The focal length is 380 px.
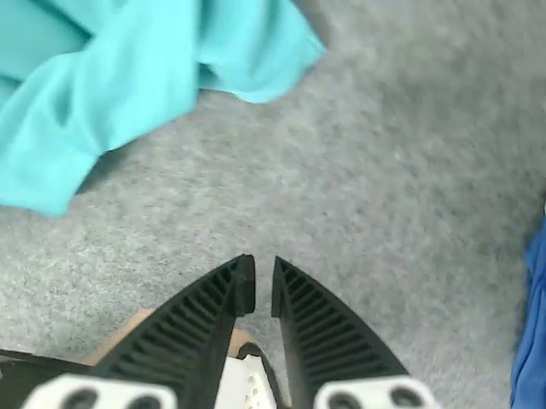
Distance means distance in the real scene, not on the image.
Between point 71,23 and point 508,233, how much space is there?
0.865 feet

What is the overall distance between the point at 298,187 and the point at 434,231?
0.088 m

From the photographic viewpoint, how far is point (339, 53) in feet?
0.644

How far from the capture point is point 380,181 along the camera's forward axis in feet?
0.729

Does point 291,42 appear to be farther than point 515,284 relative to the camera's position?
No

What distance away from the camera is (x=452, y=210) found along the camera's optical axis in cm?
22.9

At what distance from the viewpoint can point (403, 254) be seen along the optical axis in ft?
0.785

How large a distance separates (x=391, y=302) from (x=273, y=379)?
0.330 feet

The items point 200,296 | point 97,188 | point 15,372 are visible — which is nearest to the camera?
point 200,296

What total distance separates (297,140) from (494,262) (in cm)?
14.7

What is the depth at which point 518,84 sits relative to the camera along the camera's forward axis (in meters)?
0.201

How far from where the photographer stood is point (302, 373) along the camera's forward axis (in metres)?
0.085

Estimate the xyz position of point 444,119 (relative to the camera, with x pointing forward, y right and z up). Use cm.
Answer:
(20.9, 8.8, 4.6)

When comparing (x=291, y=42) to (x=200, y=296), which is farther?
(x=291, y=42)

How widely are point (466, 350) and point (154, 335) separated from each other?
248 mm

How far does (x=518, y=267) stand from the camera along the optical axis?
0.800 ft

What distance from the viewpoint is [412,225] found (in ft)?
0.762

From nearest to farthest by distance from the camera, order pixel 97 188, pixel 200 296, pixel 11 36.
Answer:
pixel 200 296, pixel 11 36, pixel 97 188

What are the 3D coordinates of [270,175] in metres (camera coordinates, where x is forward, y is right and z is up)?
(0.221, -0.007, 0.017)

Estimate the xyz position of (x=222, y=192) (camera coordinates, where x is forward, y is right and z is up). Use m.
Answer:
(0.225, -0.035, 0.007)

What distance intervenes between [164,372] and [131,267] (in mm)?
177

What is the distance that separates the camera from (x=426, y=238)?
0.235 metres

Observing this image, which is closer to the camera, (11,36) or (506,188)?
(11,36)
